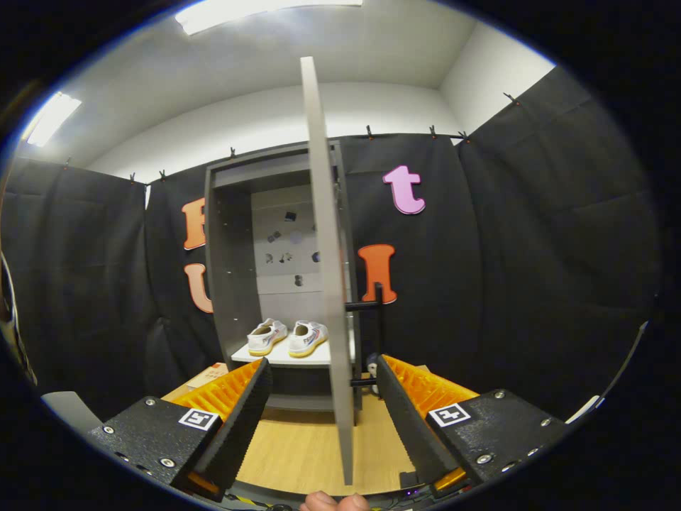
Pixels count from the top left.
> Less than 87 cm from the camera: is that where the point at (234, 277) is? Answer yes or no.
yes
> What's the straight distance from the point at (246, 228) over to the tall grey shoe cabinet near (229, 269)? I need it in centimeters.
21.5 cm
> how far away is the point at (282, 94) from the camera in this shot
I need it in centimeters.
123.8 cm
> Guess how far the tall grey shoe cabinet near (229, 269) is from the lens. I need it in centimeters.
61.5 cm
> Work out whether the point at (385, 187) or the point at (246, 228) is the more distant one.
the point at (385, 187)
